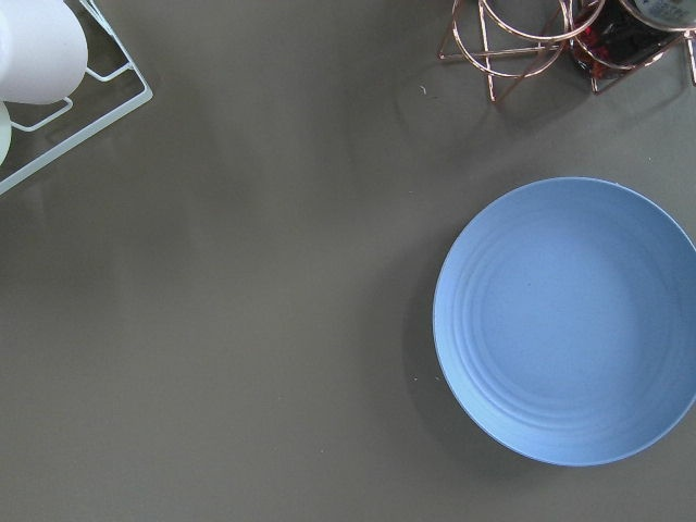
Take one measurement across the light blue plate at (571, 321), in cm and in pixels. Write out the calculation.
Real size ≈ 22.8 cm
Edges: (563, 177), (563, 464)
Size in the image = 464 − 177 = 287 px
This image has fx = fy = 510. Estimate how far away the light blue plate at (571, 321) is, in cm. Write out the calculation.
Depth = focal length × real size ÷ size in the image = 510 × 22.8 ÷ 287 = 40.5 cm
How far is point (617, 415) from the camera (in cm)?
41.1
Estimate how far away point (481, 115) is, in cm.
42.6
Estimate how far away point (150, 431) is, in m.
0.406
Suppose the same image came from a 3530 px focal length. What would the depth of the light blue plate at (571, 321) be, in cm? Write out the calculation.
Depth = focal length × real size ÷ size in the image = 3530 × 22.8 ÷ 287 = 280.4 cm
